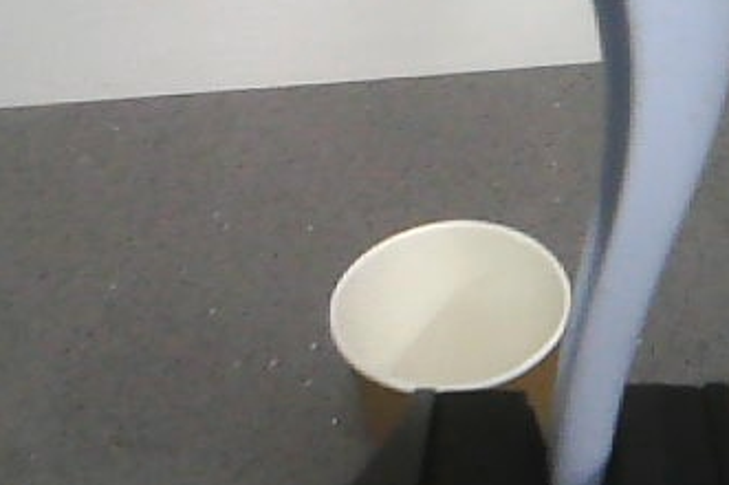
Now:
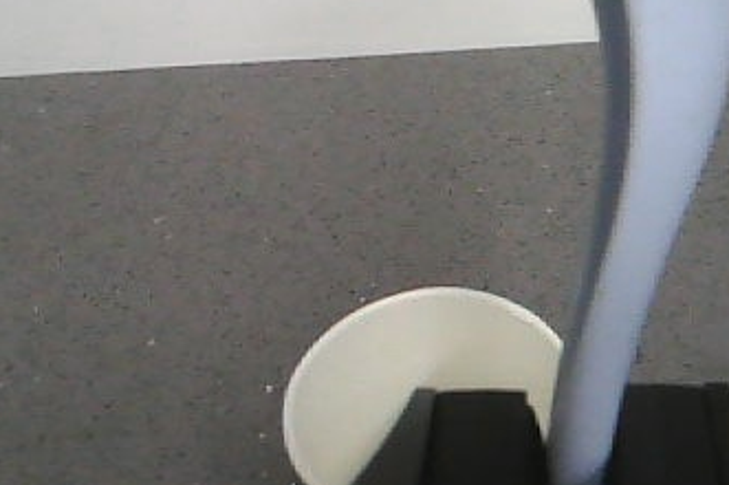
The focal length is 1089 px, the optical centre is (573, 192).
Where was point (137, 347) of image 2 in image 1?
[201, 315]
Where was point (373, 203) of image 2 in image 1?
[402, 198]
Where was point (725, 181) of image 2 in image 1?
[713, 174]
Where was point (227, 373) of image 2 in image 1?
[279, 334]
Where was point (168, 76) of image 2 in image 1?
[223, 98]
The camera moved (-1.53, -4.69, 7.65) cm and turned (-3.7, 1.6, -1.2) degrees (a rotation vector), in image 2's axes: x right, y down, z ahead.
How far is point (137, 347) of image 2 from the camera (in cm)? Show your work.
Same point in image 1: (201, 315)
Lens distortion: small
Corrected for the turn = (201, 315) rotated by (3.7, -1.6, 1.2) degrees = (167, 237)
Disparity in y = 237 − 347 = -110 px
Pixels from centre = 237 − 192 = 45 px
Depth = (focal length × move down − pixels from centre × move ahead) ÷ disparity = (1089 × (-4.69) − 45 × 7.65) ÷ (-110) = (-5107.41 − 344.25) ÷ (-110) = -5451.66 ÷ (-110) = 49.6 cm
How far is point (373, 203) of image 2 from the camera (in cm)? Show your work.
Same point in image 1: (402, 198)
Lens distortion: small
Corrected for the turn = (402, 198) rotated by (3.7, -1.6, 1.2) degrees = (371, 124)
Disparity in y = 124 − 203 = -79 px
Pixels from centre = 124 − 192 = -68 px
Depth = (focal length × move down − pixels from centre × move ahead) ÷ disparity = (1089 × (-4.69) − (-68) × 7.65) ÷ (-79) = (-5107.41 − (-520.2)) ÷ (-79) = -4587.21 ÷ (-79) = 58.1 cm
